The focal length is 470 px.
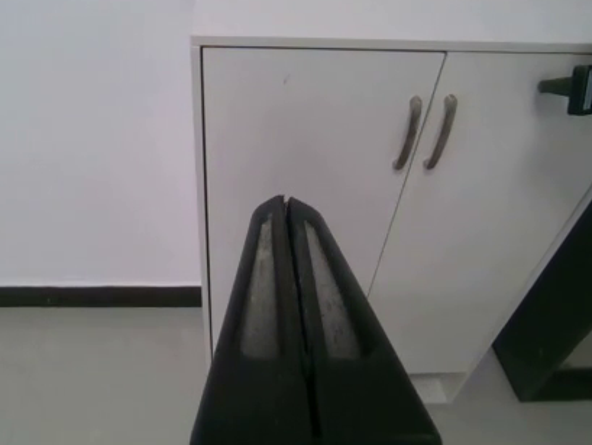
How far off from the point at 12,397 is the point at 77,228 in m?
0.364

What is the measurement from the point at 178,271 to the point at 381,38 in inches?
27.77

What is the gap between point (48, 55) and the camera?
26.83 inches

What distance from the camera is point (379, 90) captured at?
491 millimetres

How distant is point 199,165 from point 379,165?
205 millimetres

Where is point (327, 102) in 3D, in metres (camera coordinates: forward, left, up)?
(0.489, -0.030, 0.122)

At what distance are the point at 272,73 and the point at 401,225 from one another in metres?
0.275

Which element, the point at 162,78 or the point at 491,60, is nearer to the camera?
the point at 491,60

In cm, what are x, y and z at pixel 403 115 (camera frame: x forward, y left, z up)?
(51.6, -11.0, 11.3)

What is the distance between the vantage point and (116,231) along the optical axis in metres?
0.916

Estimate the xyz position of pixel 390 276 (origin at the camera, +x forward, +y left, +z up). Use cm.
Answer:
(69.6, -13.1, -7.7)

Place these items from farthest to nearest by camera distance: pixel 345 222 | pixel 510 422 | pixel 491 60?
pixel 510 422, pixel 345 222, pixel 491 60

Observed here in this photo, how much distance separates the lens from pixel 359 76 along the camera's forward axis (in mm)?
478

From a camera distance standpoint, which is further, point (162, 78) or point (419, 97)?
point (162, 78)

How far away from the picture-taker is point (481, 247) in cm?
67.7

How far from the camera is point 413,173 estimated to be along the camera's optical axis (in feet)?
1.880

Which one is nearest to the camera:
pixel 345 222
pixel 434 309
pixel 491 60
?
pixel 491 60

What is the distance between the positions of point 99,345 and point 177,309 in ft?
0.612

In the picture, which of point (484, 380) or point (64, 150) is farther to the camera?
point (484, 380)

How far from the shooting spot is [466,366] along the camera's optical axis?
0.894m

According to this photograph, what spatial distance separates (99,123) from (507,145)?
1.969 feet

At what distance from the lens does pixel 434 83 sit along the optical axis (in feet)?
1.632

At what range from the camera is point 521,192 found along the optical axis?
61.6 cm
